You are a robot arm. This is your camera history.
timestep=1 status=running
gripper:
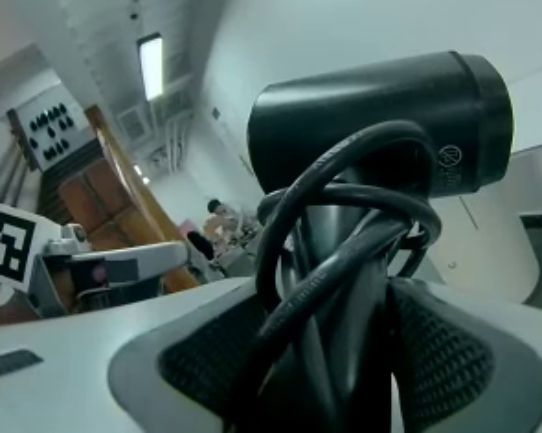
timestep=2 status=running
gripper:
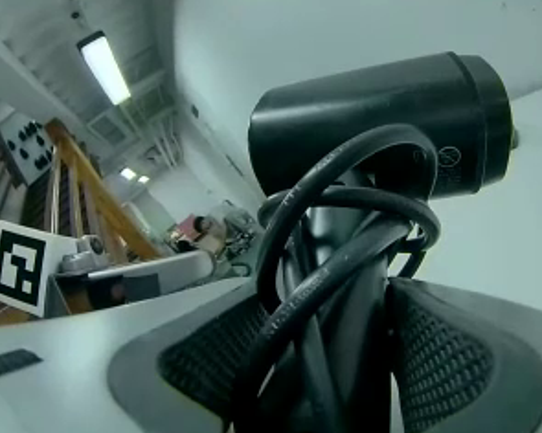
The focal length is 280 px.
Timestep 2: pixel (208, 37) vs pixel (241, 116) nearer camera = Pixel (208, 37)
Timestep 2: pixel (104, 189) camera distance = 2.369 m
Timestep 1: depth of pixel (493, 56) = 0.692 m
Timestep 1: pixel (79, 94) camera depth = 2.290 m
